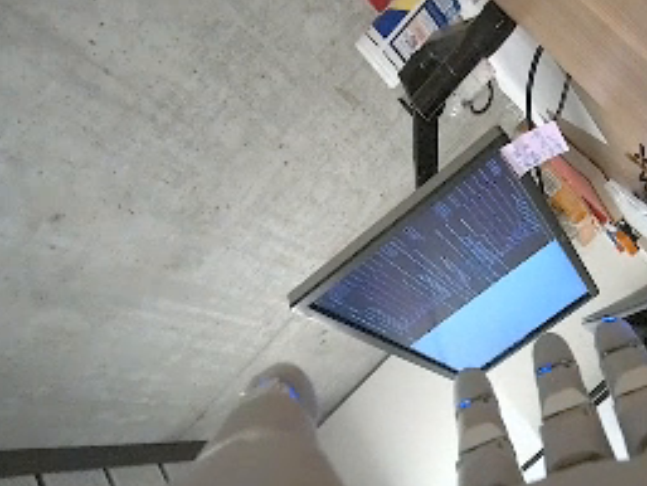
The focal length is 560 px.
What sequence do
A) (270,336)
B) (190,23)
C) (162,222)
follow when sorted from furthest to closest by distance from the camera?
1. (270,336)
2. (162,222)
3. (190,23)

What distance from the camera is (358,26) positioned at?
133.6 cm

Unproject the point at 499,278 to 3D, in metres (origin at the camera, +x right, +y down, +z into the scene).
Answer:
(0.302, 0.054, 0.923)

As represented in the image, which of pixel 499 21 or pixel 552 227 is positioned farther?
pixel 552 227

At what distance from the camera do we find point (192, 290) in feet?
5.46

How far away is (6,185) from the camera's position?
1226 millimetres

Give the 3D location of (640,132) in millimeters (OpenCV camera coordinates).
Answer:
(309, -103, 509)

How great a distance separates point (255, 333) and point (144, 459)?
548 millimetres

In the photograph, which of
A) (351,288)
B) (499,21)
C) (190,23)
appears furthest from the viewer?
(190,23)

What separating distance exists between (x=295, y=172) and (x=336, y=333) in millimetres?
850

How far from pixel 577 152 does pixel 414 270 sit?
0.56m

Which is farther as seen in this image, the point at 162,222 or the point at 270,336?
the point at 270,336

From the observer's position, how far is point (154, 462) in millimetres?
2037

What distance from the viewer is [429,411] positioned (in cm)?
251.0

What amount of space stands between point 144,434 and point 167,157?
1.05 metres

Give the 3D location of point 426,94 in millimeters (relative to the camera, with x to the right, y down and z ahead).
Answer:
(166, -211, 892)

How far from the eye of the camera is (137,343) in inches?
67.14

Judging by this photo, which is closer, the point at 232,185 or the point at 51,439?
the point at 232,185

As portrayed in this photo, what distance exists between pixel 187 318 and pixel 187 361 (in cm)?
19.4

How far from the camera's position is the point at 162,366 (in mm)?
1825

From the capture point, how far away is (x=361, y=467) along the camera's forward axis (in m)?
2.59

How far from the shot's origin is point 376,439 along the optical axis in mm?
2589

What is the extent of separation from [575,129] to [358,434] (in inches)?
76.49
